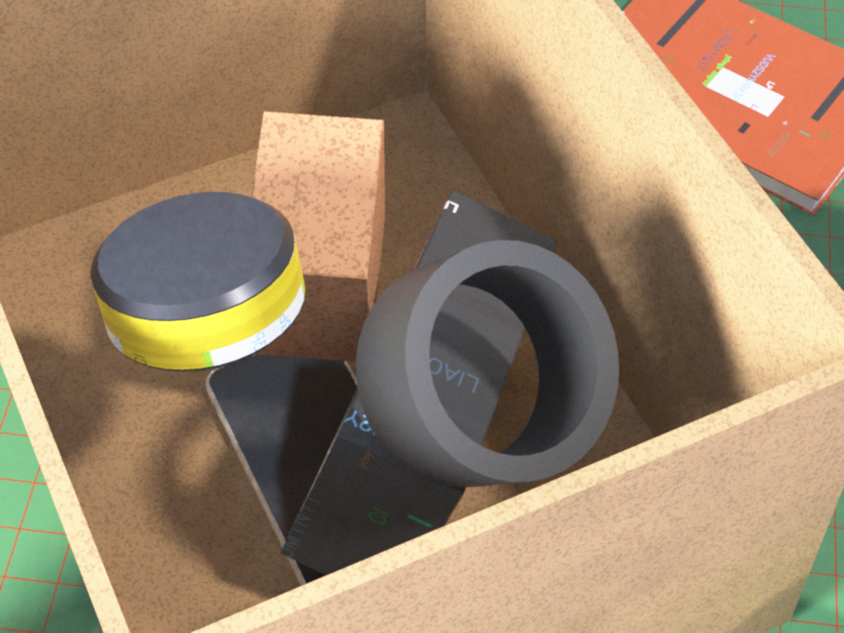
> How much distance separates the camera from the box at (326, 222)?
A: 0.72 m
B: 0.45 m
A
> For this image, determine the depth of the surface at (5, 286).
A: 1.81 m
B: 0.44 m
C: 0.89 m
C
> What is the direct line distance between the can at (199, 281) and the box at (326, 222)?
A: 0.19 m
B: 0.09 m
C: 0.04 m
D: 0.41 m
B
